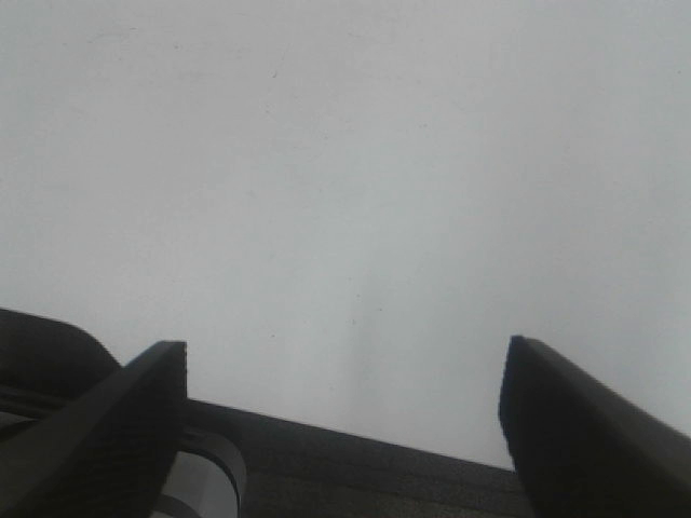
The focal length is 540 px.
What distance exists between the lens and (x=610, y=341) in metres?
0.312

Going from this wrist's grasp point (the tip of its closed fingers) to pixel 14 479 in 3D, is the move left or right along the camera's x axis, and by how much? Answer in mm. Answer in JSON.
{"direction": "left", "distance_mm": 41}

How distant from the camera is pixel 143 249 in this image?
0.979 ft

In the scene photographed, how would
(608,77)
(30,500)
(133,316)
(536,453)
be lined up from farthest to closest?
(608,77), (133,316), (536,453), (30,500)

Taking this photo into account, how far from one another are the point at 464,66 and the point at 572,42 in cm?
6.9

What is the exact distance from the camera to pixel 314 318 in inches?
11.83

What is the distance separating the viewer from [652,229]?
0.322 meters

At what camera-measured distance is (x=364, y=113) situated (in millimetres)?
316

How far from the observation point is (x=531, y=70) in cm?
32.7

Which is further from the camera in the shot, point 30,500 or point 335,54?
point 335,54

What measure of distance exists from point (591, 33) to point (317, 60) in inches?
6.63

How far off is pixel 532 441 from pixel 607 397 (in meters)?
0.021

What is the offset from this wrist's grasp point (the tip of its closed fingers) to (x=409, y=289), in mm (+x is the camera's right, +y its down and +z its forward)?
(36, -2, 186)

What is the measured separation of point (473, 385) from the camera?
0.303m

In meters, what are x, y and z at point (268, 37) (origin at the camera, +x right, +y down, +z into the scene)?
(-0.045, -0.117, 0.316)

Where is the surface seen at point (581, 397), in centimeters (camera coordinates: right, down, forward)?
(3.9, 2.6, 9.0)

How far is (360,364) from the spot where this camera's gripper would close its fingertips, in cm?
18.3

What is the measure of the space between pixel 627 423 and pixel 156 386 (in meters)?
0.079

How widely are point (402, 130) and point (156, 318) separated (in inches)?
6.89

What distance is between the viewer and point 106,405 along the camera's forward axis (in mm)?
87

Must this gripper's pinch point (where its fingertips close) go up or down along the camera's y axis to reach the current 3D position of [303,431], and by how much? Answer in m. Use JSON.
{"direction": "down", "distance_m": 0.075}

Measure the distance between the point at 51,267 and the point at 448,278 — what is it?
0.718 feet

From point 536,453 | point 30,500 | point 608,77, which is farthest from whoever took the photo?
point 608,77

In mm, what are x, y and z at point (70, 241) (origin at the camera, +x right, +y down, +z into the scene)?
(-150, 2, 296)

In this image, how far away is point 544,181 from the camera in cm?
32.0

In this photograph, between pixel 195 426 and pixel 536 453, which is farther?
pixel 195 426
